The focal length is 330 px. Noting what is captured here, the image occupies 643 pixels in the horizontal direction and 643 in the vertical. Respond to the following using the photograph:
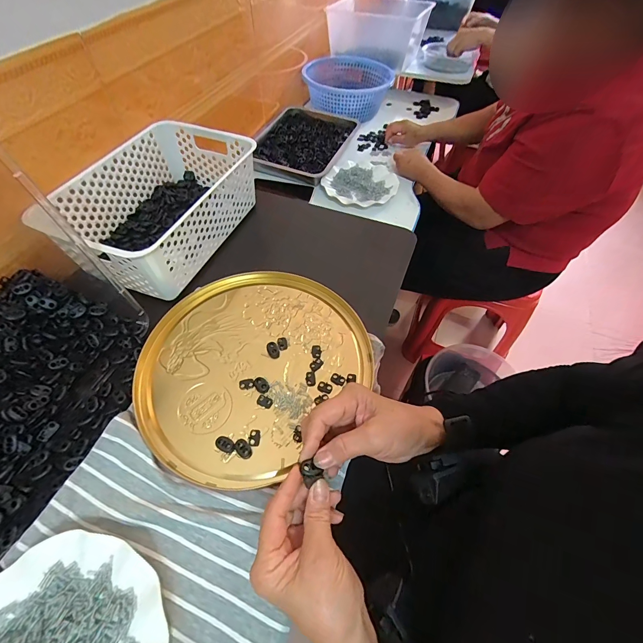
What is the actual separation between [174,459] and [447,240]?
73.1 cm

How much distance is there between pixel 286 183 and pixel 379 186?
0.24 m

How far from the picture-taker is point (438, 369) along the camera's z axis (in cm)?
89.8

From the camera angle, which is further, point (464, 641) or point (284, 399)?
point (284, 399)

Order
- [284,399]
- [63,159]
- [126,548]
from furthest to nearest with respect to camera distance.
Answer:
[63,159], [284,399], [126,548]

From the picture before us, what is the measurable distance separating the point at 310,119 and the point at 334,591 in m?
1.12

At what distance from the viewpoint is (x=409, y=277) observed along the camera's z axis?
92.7 centimetres

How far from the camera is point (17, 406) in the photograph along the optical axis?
0.37 metres

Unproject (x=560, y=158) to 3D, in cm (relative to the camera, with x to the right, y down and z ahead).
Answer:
(42.8, -29.2, 59.1)

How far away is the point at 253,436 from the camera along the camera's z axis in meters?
0.38

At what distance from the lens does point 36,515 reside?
33.6 centimetres

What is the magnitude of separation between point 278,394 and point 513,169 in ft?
1.99

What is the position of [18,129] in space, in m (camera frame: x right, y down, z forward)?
(-0.386, -0.244, 0.420)

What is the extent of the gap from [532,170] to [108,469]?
0.81 m

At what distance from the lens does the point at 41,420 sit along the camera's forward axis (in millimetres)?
377

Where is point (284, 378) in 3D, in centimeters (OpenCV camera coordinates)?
(-4.7, 7.3, 42.4)

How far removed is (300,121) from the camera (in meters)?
1.00

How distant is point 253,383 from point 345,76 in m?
1.20

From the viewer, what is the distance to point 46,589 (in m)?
0.29

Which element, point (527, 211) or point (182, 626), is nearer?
point (182, 626)

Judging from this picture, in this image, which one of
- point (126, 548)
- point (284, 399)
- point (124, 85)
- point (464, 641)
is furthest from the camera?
point (124, 85)

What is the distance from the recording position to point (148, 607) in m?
0.29

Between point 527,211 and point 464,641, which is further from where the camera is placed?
point 527,211
